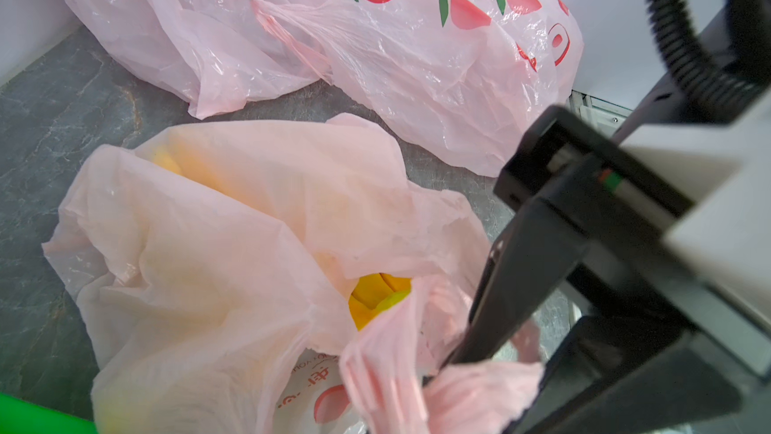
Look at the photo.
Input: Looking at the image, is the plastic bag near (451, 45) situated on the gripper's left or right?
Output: right
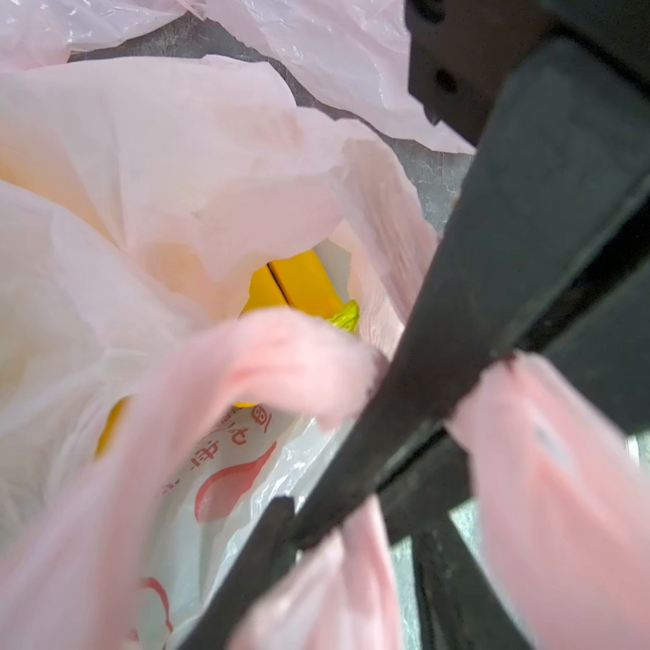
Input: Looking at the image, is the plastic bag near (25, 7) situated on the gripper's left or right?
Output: left
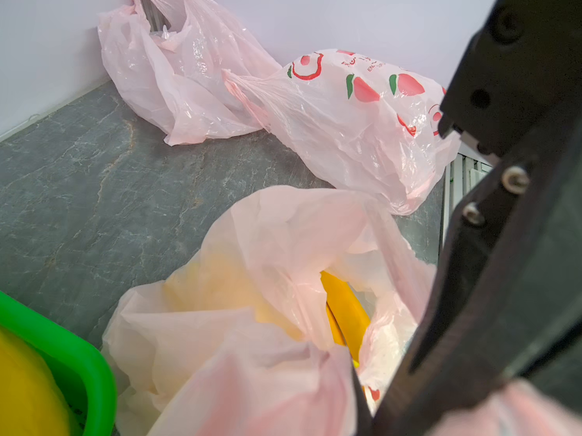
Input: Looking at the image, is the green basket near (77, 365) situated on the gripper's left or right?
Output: left
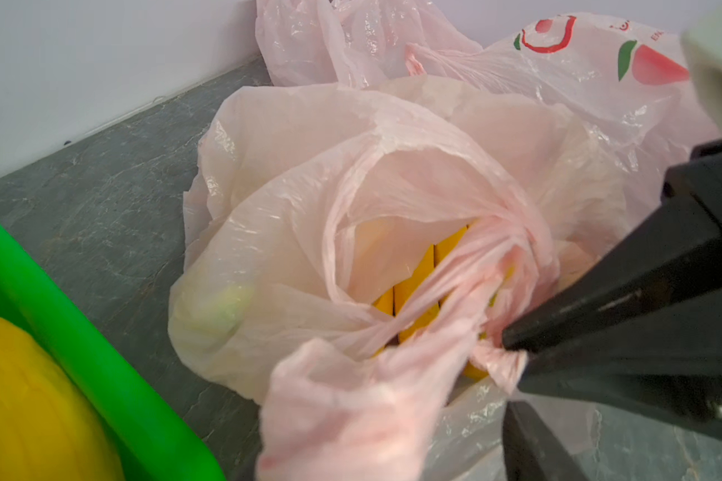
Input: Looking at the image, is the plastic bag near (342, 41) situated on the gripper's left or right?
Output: left
